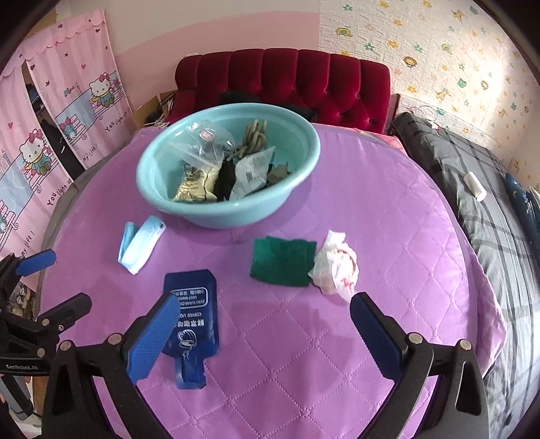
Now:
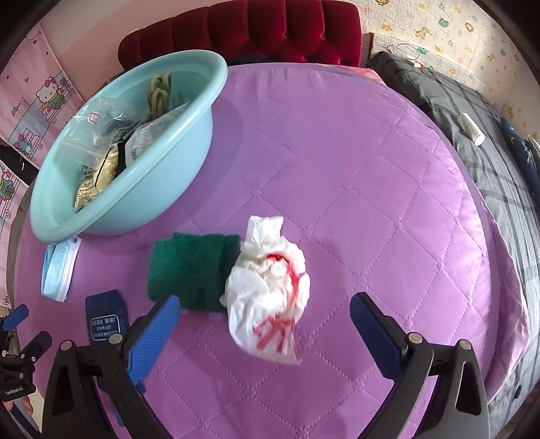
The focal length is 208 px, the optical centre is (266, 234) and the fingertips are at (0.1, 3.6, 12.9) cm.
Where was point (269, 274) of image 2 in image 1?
[342, 258]
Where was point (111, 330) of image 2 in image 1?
[196, 300]
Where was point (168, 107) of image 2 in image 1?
[263, 148]
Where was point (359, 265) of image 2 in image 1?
[382, 267]
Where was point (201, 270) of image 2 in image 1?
[292, 260]
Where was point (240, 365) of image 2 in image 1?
[310, 323]
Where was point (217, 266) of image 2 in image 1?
[305, 257]
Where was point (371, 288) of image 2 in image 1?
[389, 281]
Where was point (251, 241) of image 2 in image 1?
[330, 242]
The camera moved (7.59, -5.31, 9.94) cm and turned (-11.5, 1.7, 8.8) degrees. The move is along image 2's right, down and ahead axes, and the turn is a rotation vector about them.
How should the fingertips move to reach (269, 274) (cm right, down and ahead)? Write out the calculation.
Same point in image 1: (342, 258)
Lens distortion: small
Corrected for the turn = (342, 258) rotated by (11.5, -1.7, -8.8) degrees = (335, 205)
Parallax in y = 205 − 274 = -69 px
Pixels from centre = 205 − 234 = -29 px
Depth = (focal length × move down − pixels from centre × move ahead) / parallax = (208 × (-5.31) − (-29) × 9.94) / (-69) = (-1104.48 − (-288.26)) / (-69) = -816.22 / (-69) = 11.8 cm
Right of the camera = (x − centre x) × depth / focal length = (269 − 266) × 11.8 / 208 = 0.2 cm
Down from the camera = (y − centre y) × depth / focal length = (274 − 234) × 11.8 / 208 = 2.3 cm
Offset = (right, down, depth) − fingertips = (0.2, 2.3, 11.8) − (0.1, 3.6, 12.9) = (0.1, -1.3, -1.1) cm
Between the fingers? maybe
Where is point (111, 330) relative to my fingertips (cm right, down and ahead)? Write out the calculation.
Same point in image 1: (196, 300)
Lens distortion: too large to triangulate
Depth by eye ≈ 15.3 cm
Right of the camera ≈ -16.1 cm
Down from the camera ≈ 10.0 cm
Offset = (right, down, depth) − fingertips = (-16.1, 10.0, 15.3) − (0.1, 3.6, 12.9) = (-16.2, 6.4, 2.4) cm
Between the fingers? no
